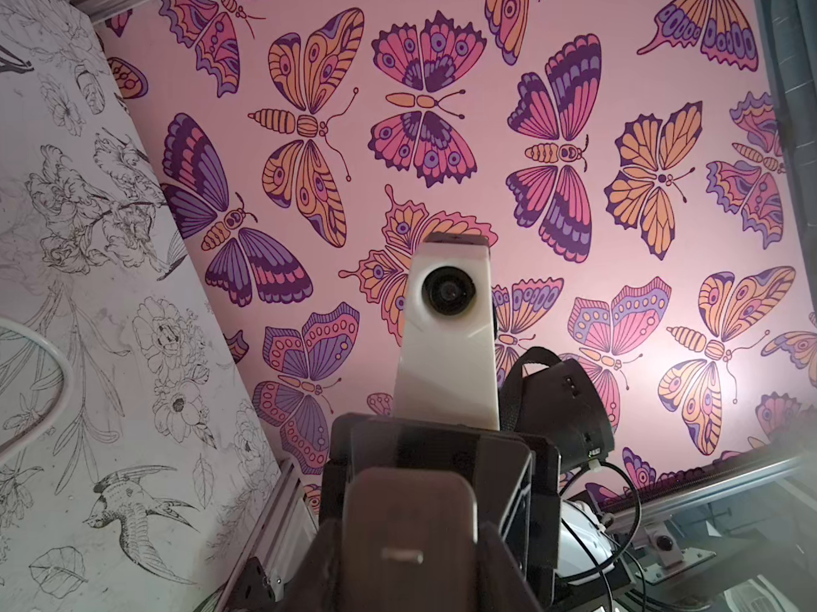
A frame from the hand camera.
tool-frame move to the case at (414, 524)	right 0.0 in, up 0.6 in and back 0.3 in
